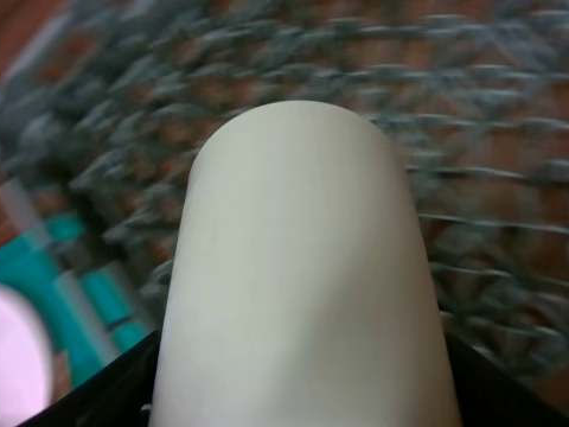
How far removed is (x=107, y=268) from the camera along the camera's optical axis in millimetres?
345

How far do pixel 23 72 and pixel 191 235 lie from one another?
337 millimetres

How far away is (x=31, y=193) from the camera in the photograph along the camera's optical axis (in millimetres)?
340

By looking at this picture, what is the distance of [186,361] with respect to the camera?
0.230ft

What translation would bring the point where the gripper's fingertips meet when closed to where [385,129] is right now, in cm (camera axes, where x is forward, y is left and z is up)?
(21.6, -7.9, 10.3)

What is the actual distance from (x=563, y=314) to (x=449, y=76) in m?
0.198

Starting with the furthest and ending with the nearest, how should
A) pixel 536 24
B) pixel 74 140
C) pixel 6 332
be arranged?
pixel 6 332 → pixel 74 140 → pixel 536 24

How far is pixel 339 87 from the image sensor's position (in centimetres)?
32.3

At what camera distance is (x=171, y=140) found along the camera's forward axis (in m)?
0.377

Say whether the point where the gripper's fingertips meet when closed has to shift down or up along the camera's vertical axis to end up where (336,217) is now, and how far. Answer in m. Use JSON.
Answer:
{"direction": "up", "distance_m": 0.034}

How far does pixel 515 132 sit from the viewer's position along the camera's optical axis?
0.282 meters

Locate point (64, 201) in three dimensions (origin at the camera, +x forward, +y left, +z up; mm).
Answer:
(364, 203, 12)

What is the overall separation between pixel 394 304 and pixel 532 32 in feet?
0.993

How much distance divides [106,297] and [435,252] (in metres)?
0.270

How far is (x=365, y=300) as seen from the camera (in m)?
0.069

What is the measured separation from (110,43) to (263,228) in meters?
0.351

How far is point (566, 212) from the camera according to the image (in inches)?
10.66

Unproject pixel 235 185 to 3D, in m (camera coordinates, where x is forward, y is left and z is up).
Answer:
(0.083, 0.010, 0.006)

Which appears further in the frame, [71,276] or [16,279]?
[16,279]

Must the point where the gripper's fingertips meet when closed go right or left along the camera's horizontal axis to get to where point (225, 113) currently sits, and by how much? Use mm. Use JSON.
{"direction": "left", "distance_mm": 57}

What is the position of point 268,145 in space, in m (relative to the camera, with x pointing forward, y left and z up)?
(0.087, 0.003, 0.015)

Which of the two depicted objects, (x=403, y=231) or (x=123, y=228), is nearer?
(x=403, y=231)

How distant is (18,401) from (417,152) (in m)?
0.511

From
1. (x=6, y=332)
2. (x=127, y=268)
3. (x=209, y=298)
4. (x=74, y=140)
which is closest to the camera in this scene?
(x=209, y=298)

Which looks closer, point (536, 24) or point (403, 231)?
point (403, 231)

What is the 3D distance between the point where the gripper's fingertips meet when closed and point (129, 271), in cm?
30.7

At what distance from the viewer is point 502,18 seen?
0.282 meters
